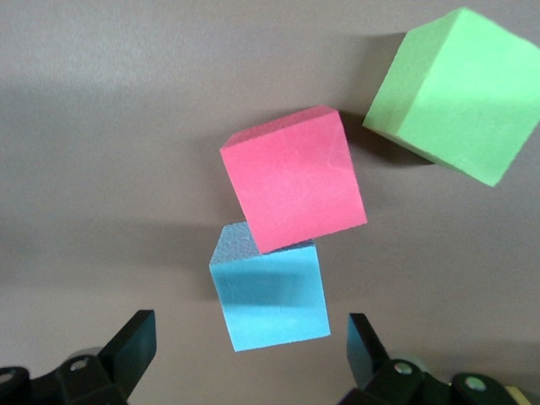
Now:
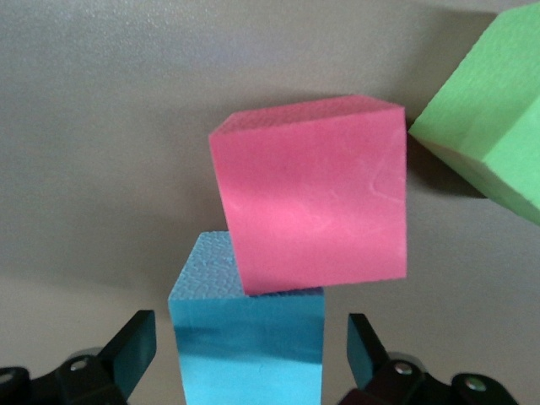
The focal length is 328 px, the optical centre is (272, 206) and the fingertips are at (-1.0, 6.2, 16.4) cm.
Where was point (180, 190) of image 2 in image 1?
[207, 199]
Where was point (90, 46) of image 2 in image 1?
[129, 106]
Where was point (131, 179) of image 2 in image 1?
[170, 197]
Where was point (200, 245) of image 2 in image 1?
[225, 233]
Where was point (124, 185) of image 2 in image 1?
[166, 202]
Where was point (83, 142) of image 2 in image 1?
[131, 172]
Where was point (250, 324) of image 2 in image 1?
[268, 274]
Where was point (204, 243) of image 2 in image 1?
[228, 231]
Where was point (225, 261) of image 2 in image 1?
[244, 239]
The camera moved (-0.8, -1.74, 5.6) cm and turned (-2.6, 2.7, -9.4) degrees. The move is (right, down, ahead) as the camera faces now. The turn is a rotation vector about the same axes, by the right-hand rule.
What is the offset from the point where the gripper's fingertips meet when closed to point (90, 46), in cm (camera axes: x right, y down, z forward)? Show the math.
Same point in image 1: (129, 106)
Lens distortion: small
Corrected for the turn = (129, 106) rotated by (2.6, -2.7, 9.4) degrees = (128, 63)
Shift in x = 128 - 90 = 38 px
Pixels from centre = 128 - 272 = -144 px
Depth = (focal length · move right - pixels from centre · move ahead) / shift = (328 · (-0.8) - (-144) · 5.6) / 38 = (-262.4 - (-806.4)) / 38 = 544 / 38 = 14.3 cm
Right of the camera = (x - centre x) · depth / focal length = (90 - 272) · 14.3 / 328 = -7.9 cm
Down from the camera = (y - centre y) · depth / focal length = (46 - 206) · 14.3 / 328 = -7.0 cm
From the fingertips = (right, down, depth) - fingertips = (-7.9, -7.0, 14.3) - (-1.0, 6.2, 16.4) = (-6.9, -13.2, -2.1) cm
Is that point where the fingertips would close? no
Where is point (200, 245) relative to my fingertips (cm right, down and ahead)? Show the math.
Same point in image 1: (225, 233)
Lens distortion: small
Corrected for the turn = (225, 233) rotated by (2.6, -2.7, 9.4) degrees = (207, 209)
Shift in y = 209 - 245 = -36 px
Pixels from centre = 209 - 206 = 3 px
Depth = (focal length · move down - pixels from centre · move ahead) / shift = (328 · (-1.74) - 3 · 5.6) / (-36) = (-570.72 - 16.8) / (-36) = -587.52 / (-36) = 16.3 cm
Right of the camera = (x - centre x) · depth / focal length = (200 - 272) · 16.3 / 328 = -3.6 cm
Down from the camera = (y - centre y) · depth / focal length = (245 - 206) · 16.3 / 328 = 1.9 cm
From the fingertips = (right, down, depth) - fingertips = (-3.6, 1.9, 16.3) - (-1.0, 6.2, 16.4) = (-2.6, -4.3, -0.1) cm
Is that point where the fingertips would close? no
